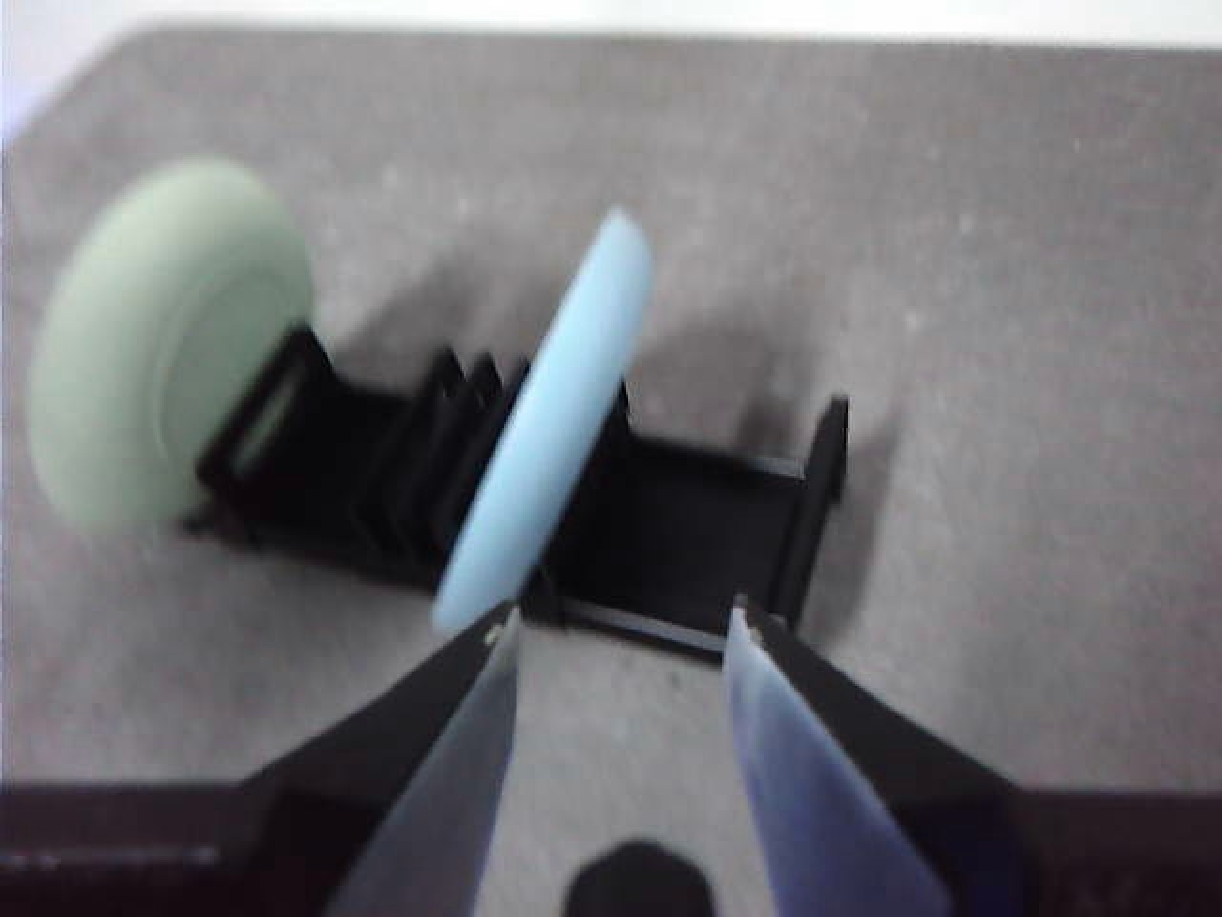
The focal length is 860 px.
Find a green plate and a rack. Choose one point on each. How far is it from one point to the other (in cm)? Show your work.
Green plate: pixel (165, 363), depth ≈ 38.8 cm
Rack: pixel (667, 526), depth ≈ 45.2 cm
Difference across the image ≈ 24.1 cm
Depth difference = 45.2 − 38.8 = 6.4 cm
Total distance = √(difference across the image² + depth difference²) = √(24.1² + 6.4²) = 24.9 cm
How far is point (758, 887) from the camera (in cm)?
35.8
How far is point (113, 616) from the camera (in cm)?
48.8
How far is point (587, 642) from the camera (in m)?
0.43
